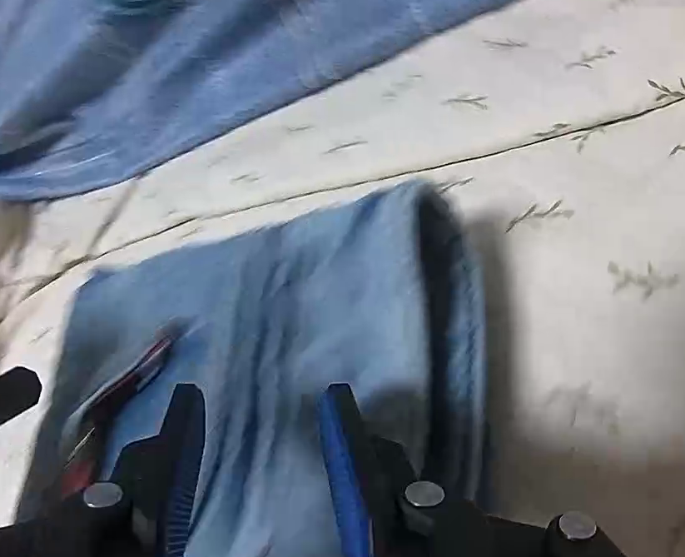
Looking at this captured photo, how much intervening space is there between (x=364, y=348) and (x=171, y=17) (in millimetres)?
313

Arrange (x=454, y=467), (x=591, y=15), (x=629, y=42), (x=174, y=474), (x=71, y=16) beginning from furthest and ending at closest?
(x=71, y=16)
(x=591, y=15)
(x=629, y=42)
(x=454, y=467)
(x=174, y=474)

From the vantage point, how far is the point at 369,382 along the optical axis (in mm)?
136

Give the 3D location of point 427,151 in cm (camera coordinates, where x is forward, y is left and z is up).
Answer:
(23.9, -4.2, 6.0)

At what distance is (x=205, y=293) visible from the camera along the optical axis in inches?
7.02

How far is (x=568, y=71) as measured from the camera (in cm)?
20.7

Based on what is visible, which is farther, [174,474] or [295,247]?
[295,247]

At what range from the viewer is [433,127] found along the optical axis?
0.24m

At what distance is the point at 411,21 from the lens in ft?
0.91

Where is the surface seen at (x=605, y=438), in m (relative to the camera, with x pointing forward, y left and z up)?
(0.135, -0.081, -0.048)

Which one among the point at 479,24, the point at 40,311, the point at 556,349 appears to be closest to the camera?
the point at 556,349

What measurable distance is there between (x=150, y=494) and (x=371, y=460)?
0.04 meters

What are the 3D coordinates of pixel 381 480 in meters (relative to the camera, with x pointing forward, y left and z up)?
(0.089, -0.008, -0.037)

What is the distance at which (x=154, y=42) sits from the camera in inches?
13.64

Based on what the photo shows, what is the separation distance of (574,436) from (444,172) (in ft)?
0.43

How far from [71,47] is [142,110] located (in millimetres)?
82

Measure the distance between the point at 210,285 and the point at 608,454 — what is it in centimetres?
14.5

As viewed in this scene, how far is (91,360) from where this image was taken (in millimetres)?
203

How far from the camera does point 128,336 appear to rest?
0.20 meters

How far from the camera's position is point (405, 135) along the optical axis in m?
0.25

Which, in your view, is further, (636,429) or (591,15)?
(591,15)

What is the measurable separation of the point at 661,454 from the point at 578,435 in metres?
0.03
